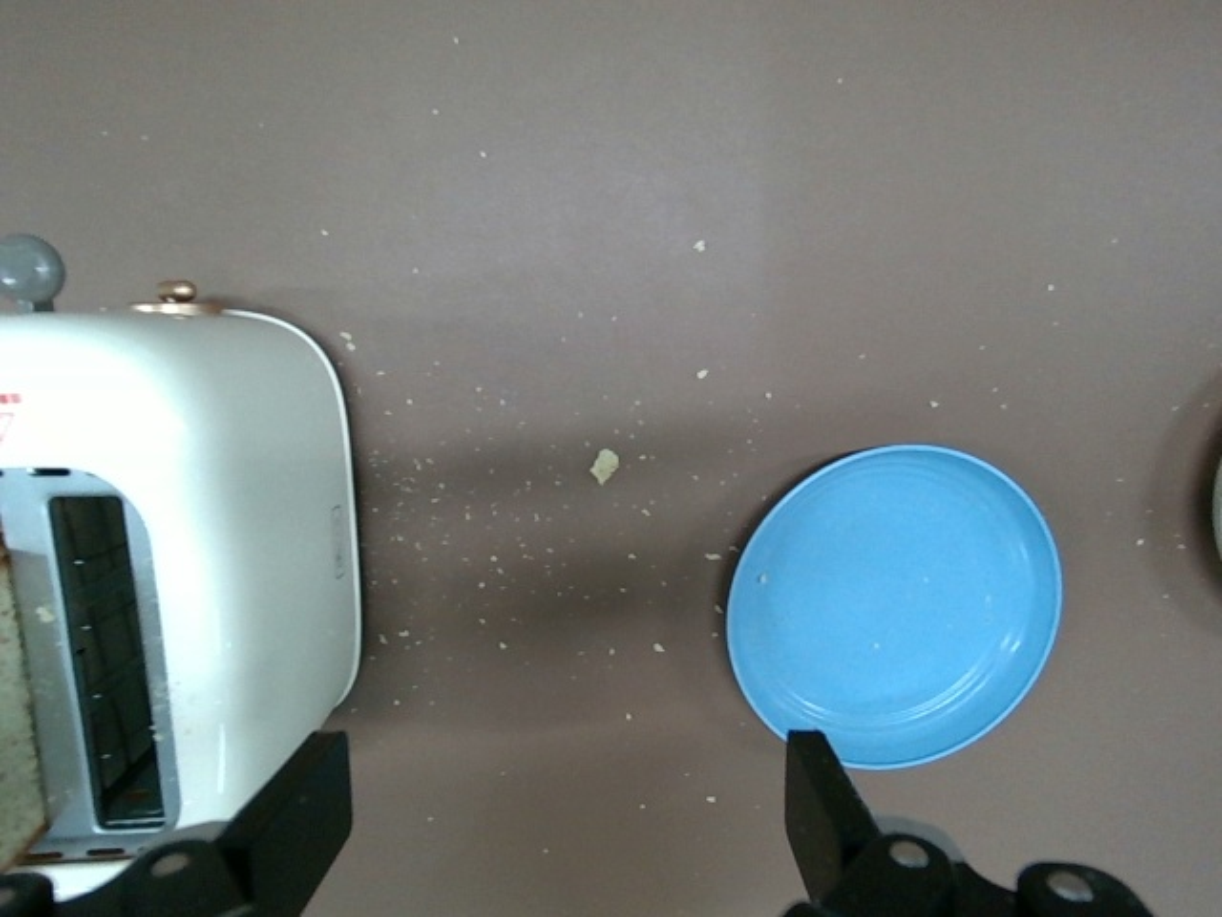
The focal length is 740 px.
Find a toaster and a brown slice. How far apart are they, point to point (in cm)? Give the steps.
Toaster: pixel (210, 554), depth: about 26.1 cm
Brown slice: pixel (16, 717), depth: about 25.9 cm
Difference in the image plane: about 8.9 cm
Depth difference = 26.1 - 25.9 = 0.2 cm
Distance = sqrt(difference in the image plane^2 + depth difference^2) = sqrt(8.9^2 + 0.2^2) = 8.9 cm
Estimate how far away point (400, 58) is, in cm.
37.6
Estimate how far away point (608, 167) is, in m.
0.39
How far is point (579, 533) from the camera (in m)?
0.43
